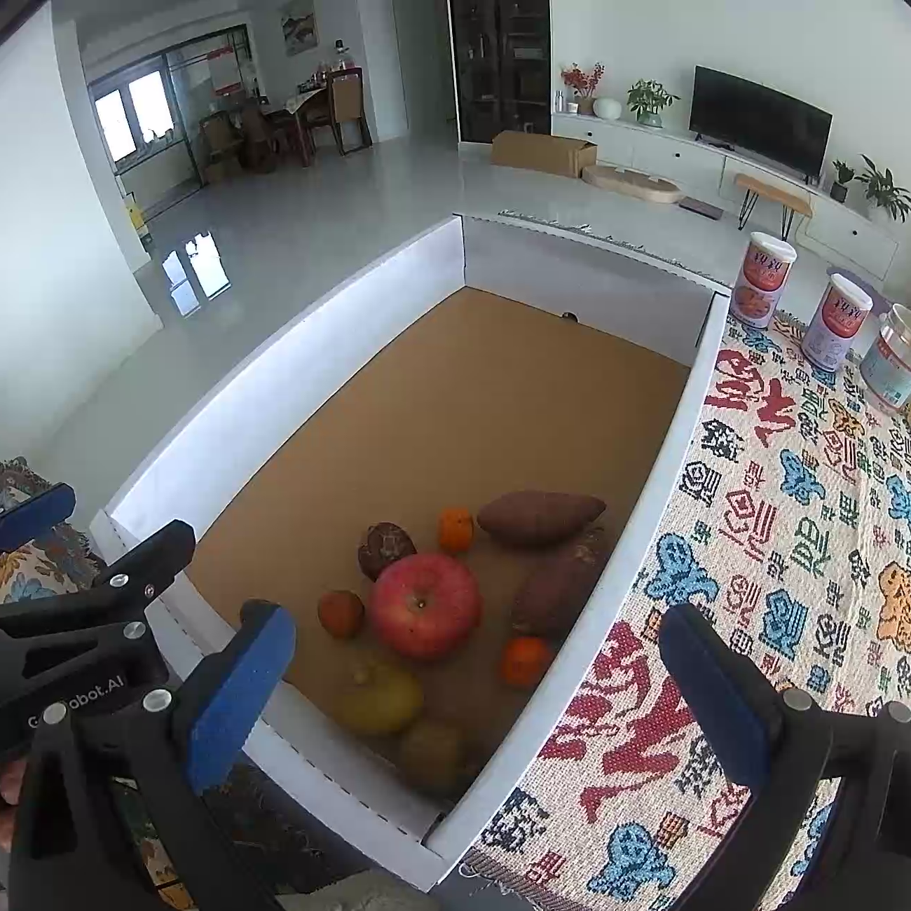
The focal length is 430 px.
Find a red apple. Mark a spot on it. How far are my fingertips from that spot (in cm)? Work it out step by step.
Where the fingertips would meet: at (477, 603), depth ≈ 12.9 cm
Red apple: at (424, 605), depth ≈ 24.3 cm
Ahead = object depth − fingertip depth = 24.3 − 12.9 = 11.4 cm
Right of the fingertips ≈ -3.0 cm
Down from the fingertips ≈ 3.4 cm
Straight-line distance = √(ahead² + right² + down²) = √(11.4² + (-3.0)² + 3.4²) = 12.3 cm
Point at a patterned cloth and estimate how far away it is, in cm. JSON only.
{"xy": [818, 561], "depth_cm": 28.1}
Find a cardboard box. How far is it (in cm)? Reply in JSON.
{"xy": [542, 153], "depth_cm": 215.2}
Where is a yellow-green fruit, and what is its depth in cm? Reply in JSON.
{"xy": [380, 694], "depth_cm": 23.1}
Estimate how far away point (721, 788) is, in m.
0.20
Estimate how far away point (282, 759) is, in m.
0.15
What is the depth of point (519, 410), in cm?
38.4
